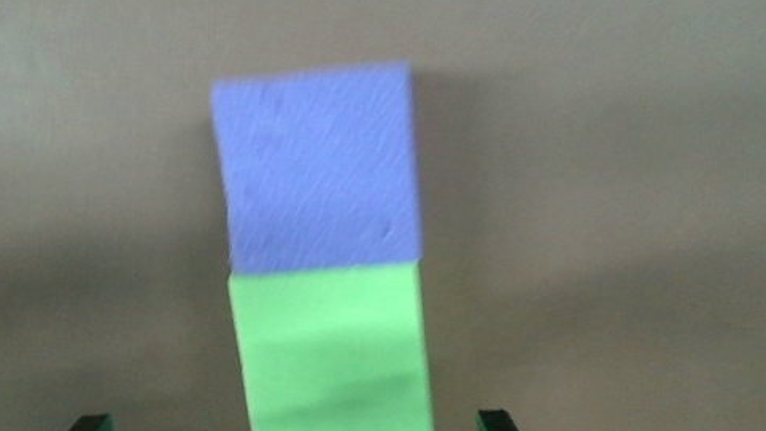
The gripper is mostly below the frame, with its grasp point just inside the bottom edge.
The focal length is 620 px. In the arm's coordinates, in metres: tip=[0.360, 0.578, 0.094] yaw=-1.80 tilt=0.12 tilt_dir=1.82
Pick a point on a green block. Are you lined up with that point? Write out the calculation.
Green block: pixel (329, 353)
Going straight down, the gripper lands at: (318, 356)
Error right in the image ≈ 0.003 m
Error up in the image ≈ 0.001 m
Image right, in the arm's axes = (cos(yaw), sin(yaw)) = (cos(-1.80), sin(-1.80)) = (-0.227, -0.974)
Image up, in the arm's axes = (-sin(yaw), cos(yaw)) = (0.974, -0.227)
Move = error right · image right + error up · image up = 0.003 · (-0.227, -0.974) + 0.001 · (0.974, -0.227) = (0.000, -0.003) m
Target = tip + move = (0.360, 0.578) + (0.000, -0.003) = (0.360, 0.575) m
Length of the move = √(0.000² + (-0.003)²) = 0.003 m
Lined up (within 0.02 m)? 0.003 < 0.02, so yes
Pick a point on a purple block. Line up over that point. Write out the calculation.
Purple block: pixel (317, 167)
Going straight down, the gripper lands at: (318, 356)
Error right in the image ≈ 0.001 m
Error up in the image ≈ 0.063 m
Image right, in the arm's axes = (cos(yaw), sin(yaw)) = (cos(-1.80), sin(-1.80)) = (-0.227, -0.974)
Image up, in the arm's axes = (-sin(yaw), cos(yaw)) = (0.974, -0.227)
Move = error right · image right + error up · image up = 0.001 · (-0.227, -0.974) + 0.063 · (0.974, -0.227) = (0.061, -0.015) m
Target = tip + move = (0.360, 0.578) + (0.061, -0.015) = (0.421, 0.563) m
Length of the move = √(0.061² + (-0.015)²) = 0.063 m
Already lined up (within 0.02 m)? 0.063 ≥ 0.02, so no
